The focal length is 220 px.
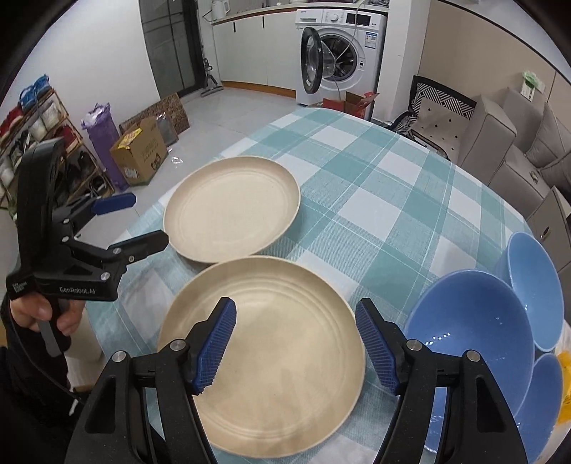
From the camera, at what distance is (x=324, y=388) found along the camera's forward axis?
0.581 ft

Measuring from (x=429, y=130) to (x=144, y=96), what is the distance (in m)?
2.175

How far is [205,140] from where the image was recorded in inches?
49.22

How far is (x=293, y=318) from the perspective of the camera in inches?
8.49

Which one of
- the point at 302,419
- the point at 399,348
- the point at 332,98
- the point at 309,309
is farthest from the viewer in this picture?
the point at 332,98

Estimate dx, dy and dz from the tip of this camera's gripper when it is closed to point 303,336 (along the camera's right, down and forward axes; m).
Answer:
(0.006, 0.052, 0.078)

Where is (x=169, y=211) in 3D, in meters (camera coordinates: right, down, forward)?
(-0.184, -0.052, 0.279)

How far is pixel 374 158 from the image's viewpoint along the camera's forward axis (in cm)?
37.3

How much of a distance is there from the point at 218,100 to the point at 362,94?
139.4cm

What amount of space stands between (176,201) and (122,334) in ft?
0.689

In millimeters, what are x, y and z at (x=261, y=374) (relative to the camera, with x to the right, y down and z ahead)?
(-33, 125, 187)

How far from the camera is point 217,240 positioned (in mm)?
277

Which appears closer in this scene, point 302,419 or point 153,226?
point 302,419

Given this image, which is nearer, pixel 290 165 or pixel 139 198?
pixel 290 165

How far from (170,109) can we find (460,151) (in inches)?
80.78

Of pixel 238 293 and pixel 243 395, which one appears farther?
pixel 238 293

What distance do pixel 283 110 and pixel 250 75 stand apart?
0.735 metres

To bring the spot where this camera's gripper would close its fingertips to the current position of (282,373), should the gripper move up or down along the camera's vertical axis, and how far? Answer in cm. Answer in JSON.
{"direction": "down", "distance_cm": 8.6}

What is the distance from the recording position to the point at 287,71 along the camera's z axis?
1.376m

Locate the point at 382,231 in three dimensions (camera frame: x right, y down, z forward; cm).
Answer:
(11.8, -2.2, 28.4)

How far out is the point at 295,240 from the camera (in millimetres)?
276

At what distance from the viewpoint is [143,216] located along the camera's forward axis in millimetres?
302

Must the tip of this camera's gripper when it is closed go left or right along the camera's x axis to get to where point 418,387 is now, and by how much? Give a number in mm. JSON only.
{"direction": "right", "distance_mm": 37}

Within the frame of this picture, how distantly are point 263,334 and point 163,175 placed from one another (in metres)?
1.256

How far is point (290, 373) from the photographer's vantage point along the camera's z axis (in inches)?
7.36

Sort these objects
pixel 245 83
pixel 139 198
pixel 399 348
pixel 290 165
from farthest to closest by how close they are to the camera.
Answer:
pixel 245 83, pixel 139 198, pixel 290 165, pixel 399 348

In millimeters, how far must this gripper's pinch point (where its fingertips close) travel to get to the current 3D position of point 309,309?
95
